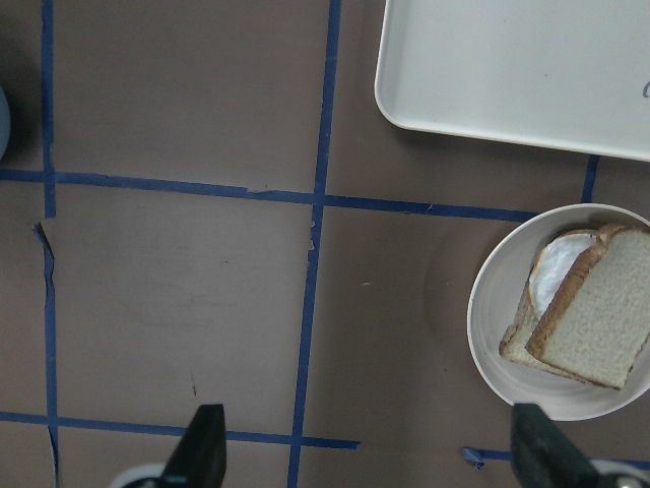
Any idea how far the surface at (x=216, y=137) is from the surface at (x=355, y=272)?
6.8 in
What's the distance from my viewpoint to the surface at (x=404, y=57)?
15.7 in
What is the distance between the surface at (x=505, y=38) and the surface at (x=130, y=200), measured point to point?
14.0 in
